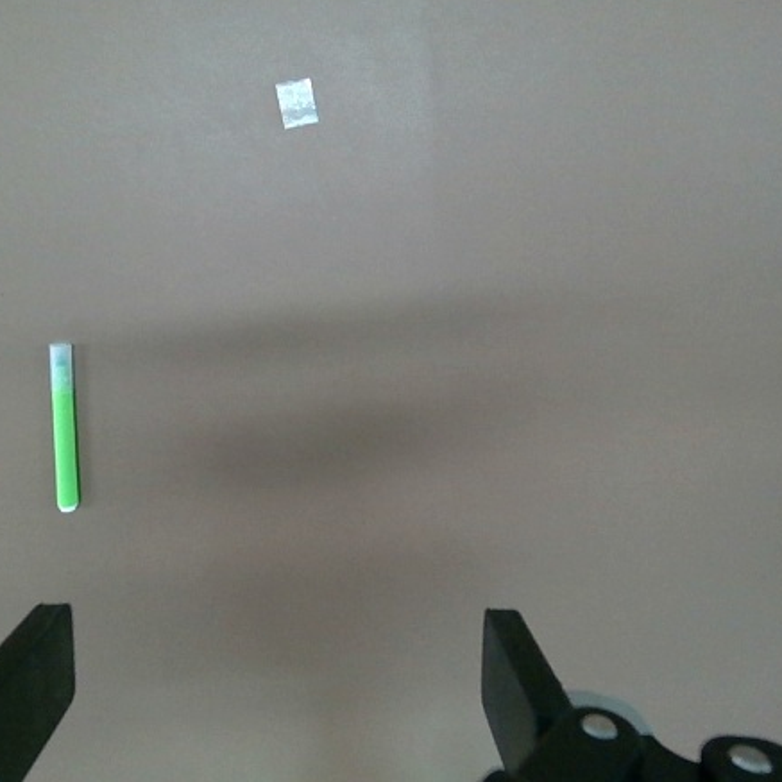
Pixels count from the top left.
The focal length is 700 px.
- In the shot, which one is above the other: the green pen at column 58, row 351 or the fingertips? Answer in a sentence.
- In the shot, the green pen at column 58, row 351 is above the fingertips.
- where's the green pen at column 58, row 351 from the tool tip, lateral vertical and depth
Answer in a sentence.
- 19 cm to the left, 4 cm up and 35 cm forward to get there.
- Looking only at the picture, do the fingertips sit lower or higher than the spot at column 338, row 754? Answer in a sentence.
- The fingertips are higher in the picture.
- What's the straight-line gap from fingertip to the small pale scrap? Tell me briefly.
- 38 cm away.
